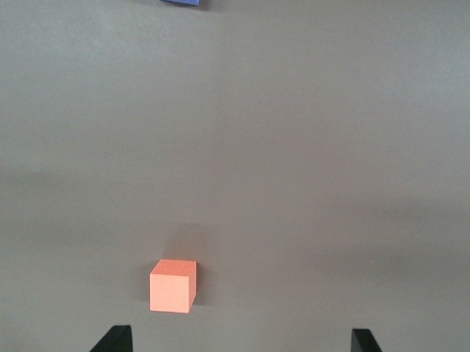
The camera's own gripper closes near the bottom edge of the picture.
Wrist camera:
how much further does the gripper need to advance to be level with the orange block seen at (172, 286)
39.3 centimetres.

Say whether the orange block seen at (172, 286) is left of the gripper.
Yep.

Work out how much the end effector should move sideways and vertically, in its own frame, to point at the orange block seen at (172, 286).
Left 13.4 centimetres and down 11.8 centimetres.

